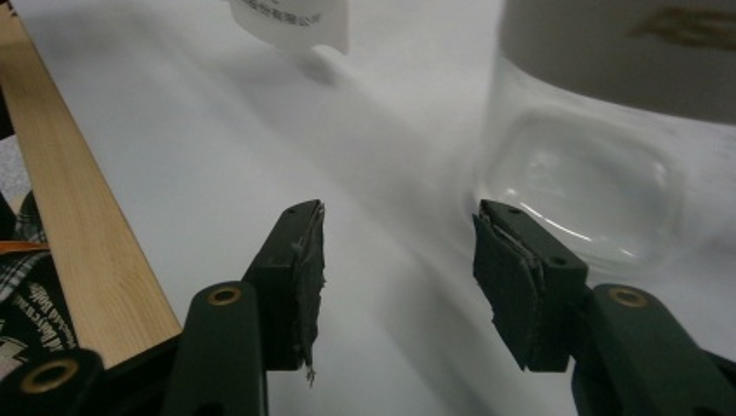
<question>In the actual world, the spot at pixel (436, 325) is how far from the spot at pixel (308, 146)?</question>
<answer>10.0 cm</answer>
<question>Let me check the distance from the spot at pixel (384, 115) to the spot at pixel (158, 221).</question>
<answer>11.3 cm</answer>
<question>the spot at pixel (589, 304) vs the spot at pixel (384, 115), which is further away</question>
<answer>The spot at pixel (384, 115)</answer>
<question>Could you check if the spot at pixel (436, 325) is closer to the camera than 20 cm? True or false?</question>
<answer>True</answer>
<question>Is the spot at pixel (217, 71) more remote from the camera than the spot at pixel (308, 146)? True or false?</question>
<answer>True</answer>
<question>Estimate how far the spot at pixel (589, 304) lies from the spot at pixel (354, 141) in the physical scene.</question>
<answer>12.9 cm</answer>
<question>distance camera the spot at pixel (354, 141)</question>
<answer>17.7 cm</answer>
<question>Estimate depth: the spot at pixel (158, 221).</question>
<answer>16.3 cm</answer>
